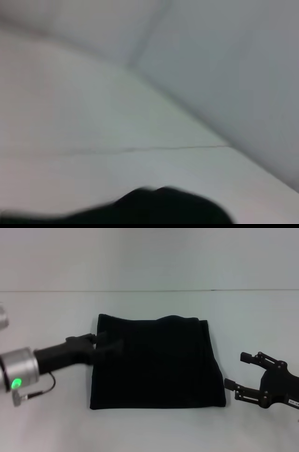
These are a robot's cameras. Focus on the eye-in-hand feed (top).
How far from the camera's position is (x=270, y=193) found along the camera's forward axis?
68.8 cm

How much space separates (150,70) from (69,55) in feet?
1.025

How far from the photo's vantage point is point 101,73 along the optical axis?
1.035 m

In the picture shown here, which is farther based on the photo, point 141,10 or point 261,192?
point 141,10

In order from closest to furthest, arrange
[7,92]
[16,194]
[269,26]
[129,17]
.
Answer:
[16,194] < [7,92] < [269,26] < [129,17]

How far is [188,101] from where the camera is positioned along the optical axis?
40.59 inches

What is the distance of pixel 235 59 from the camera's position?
3.044ft

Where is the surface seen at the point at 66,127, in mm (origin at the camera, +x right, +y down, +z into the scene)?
(-151, 25, 538)

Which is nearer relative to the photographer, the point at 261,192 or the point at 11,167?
the point at 11,167

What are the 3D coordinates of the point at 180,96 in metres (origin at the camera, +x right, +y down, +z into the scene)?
(0.125, -0.065, 1.053)

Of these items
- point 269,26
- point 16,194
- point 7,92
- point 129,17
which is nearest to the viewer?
point 16,194

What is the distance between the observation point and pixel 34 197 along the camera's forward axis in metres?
0.340

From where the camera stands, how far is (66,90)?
713 mm

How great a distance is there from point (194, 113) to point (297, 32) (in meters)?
0.401

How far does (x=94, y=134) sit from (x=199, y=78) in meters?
0.552

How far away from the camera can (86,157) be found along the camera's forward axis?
472 millimetres

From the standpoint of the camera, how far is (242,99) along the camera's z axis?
0.915 m

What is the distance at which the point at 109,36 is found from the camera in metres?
1.094

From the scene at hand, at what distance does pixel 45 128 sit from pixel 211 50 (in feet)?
2.191

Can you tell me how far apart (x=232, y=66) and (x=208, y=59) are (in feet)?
0.303

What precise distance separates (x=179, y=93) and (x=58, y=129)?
61.6 centimetres

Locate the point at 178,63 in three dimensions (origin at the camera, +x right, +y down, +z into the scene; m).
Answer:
(0.119, -0.188, 1.056)
